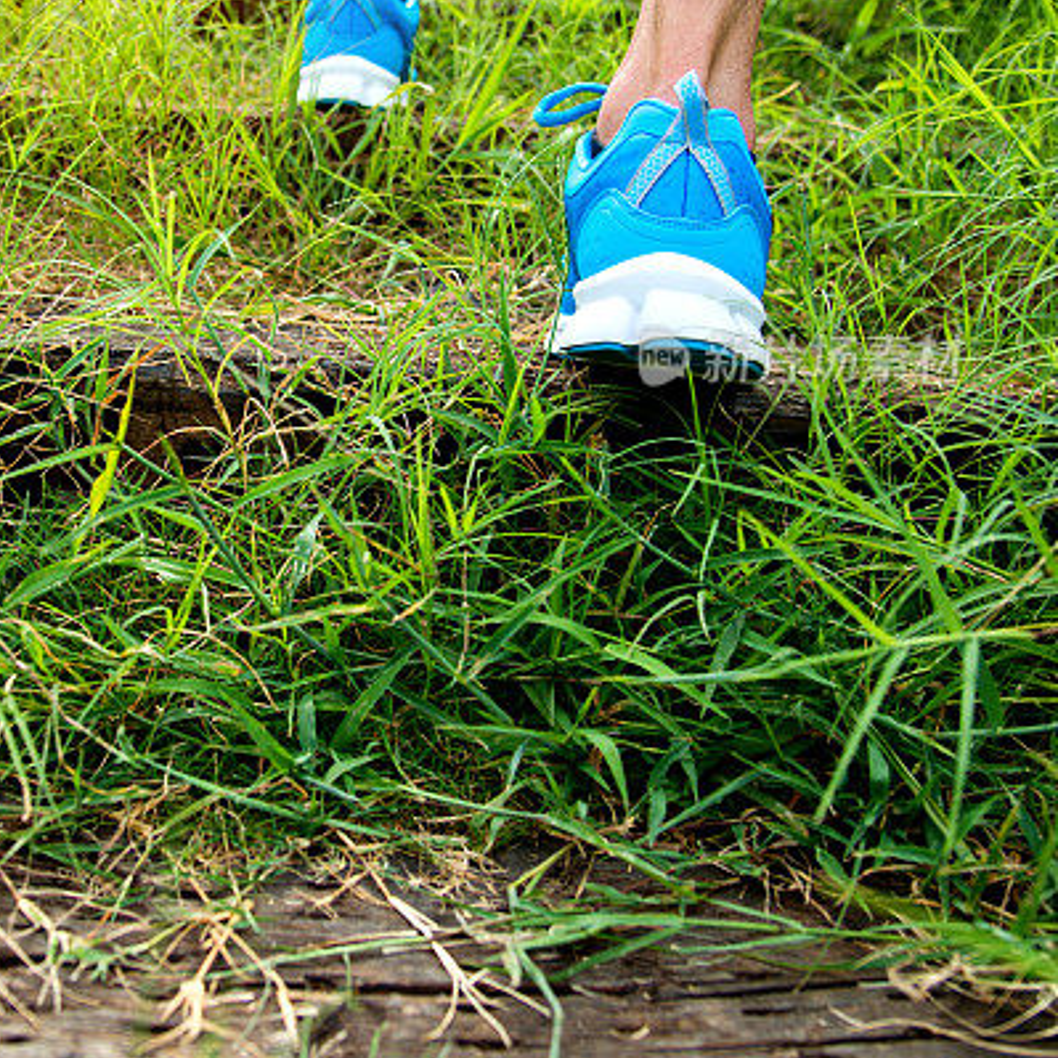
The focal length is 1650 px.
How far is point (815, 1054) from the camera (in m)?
0.513
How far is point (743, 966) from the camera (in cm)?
55.0
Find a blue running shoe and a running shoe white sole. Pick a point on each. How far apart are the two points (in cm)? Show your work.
Blue running shoe: at (664, 239), depth ≈ 68.2 cm
Running shoe white sole: at (666, 319), depth ≈ 65.5 cm
Offset across the image ≈ 3.4 cm
Depth offset = 68.2 − 65.5 = 2.7 cm
Total distance = √(offset across the image² + depth offset²) = √(3.4² + 2.7²) = 4.3 cm
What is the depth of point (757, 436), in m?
0.721
